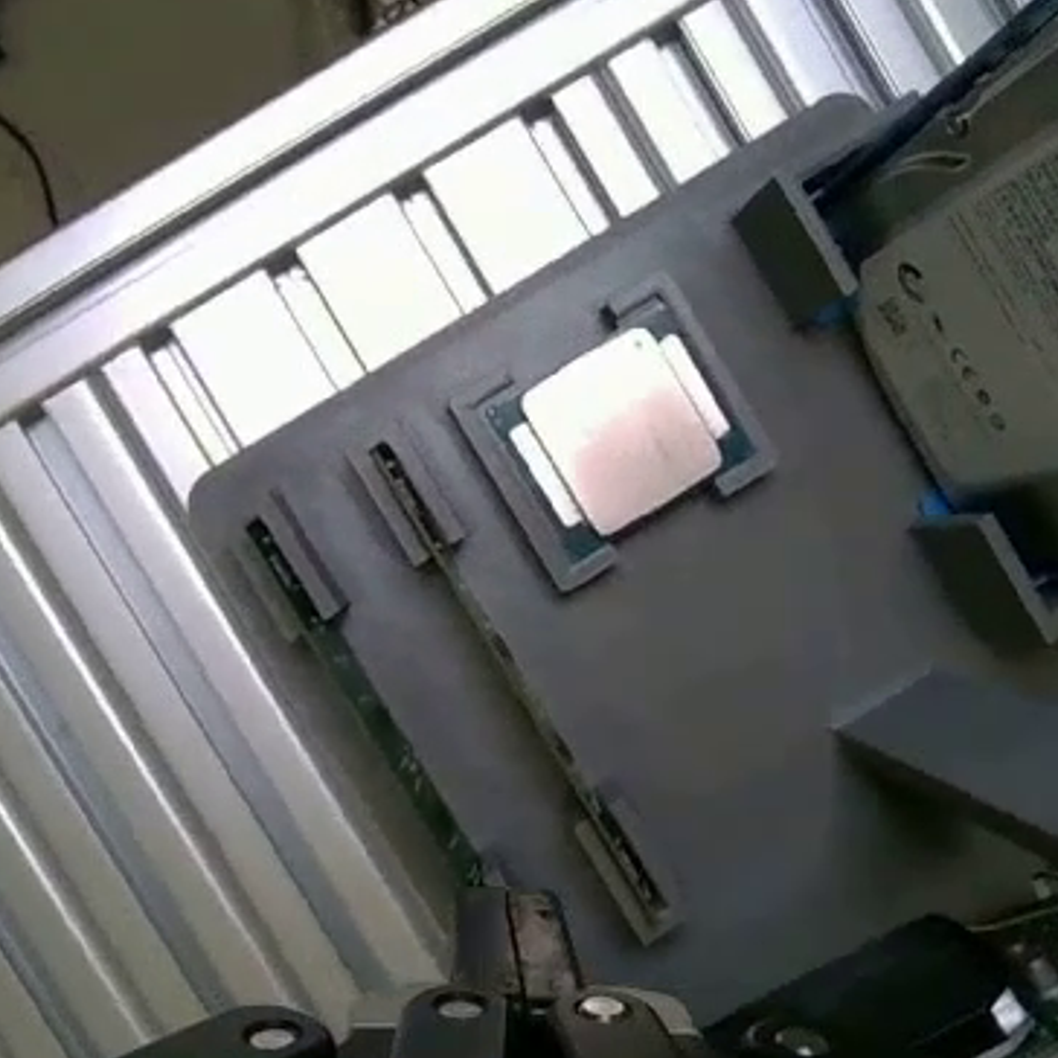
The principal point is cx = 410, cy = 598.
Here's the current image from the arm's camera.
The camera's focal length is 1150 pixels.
From the gripper camera's point of view, where exactly is the square silver processor? Please answer with x, y, z in inches using the axes x right, y down, z forward.
2.1, -1.7, 11.2
